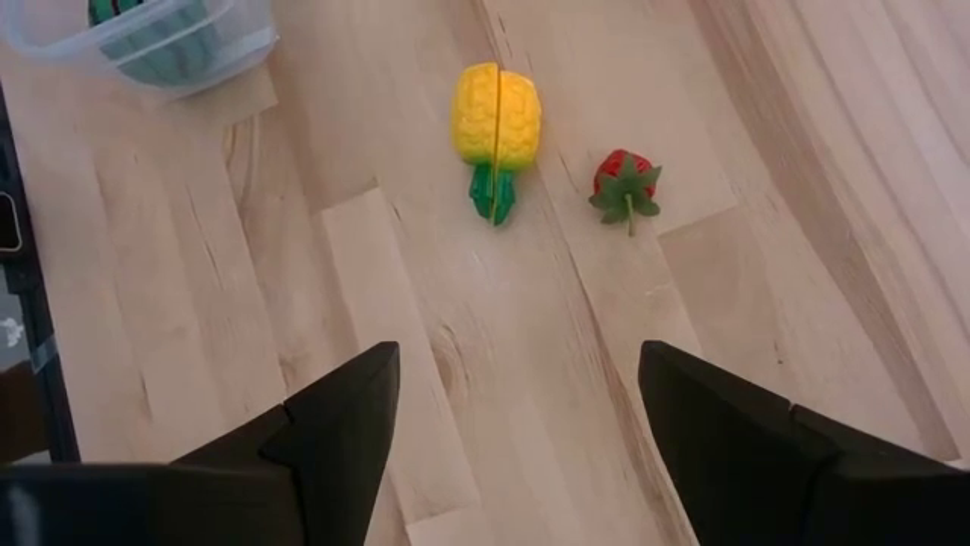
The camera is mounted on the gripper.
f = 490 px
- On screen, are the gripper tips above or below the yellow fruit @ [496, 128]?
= below
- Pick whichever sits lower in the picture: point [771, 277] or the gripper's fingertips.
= the gripper's fingertips
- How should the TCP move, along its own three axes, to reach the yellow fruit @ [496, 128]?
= left 0.1in, up 1.5in, forward 6.3in
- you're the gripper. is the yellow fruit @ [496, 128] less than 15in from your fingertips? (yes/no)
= yes
